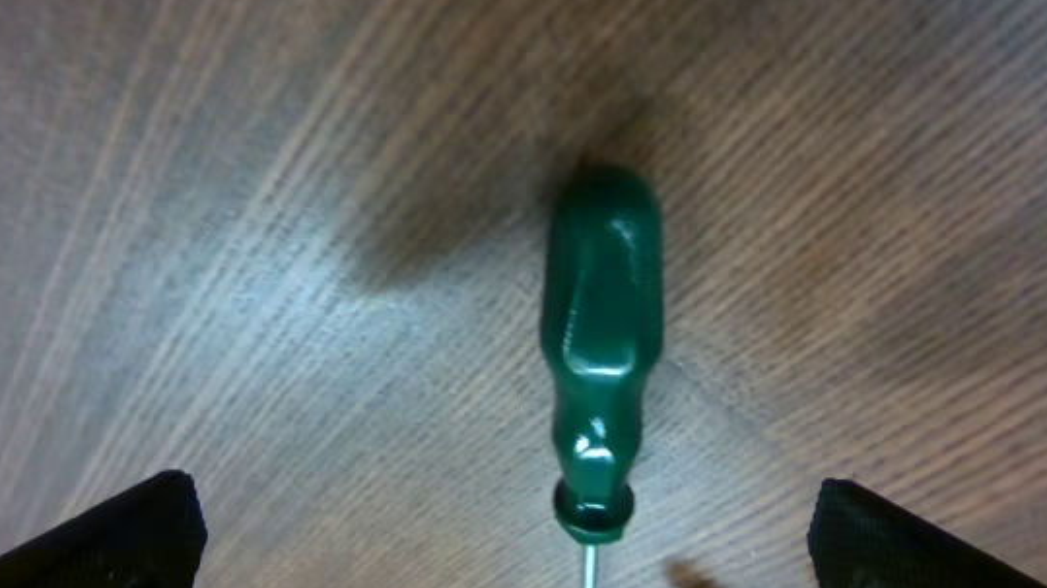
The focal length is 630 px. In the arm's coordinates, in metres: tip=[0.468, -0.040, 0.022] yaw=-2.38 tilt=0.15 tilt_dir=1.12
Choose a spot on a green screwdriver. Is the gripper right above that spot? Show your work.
Green screwdriver: pixel (603, 259)
Going straight down, the gripper lands at: (529, 375)
Gap right in the picture ≈ 0.012 m
Gap up in the picture ≈ 0.034 m
Picture right, in the arm's axes = (cos(yaw), sin(yaw)) = (cos(-2.38), sin(-2.38)) = (-0.724, -0.690)
Picture up, in the arm's axes = (-sin(yaw), cos(yaw)) = (0.690, -0.724)
Move = gap right × picture right + gap up × picture up = 0.012 × (-0.724, -0.690) + 0.034 × (0.690, -0.724) = (0.015, -0.033) m
Goal = tip + move = (0.468, -0.040) + (0.015, -0.033) = (0.483, -0.073) m
Length of the move = √(0.015² + (-0.033)²) = 0.036 m
Lined up (within 0.02 m)? 0.036 ≥ 0.02, so no
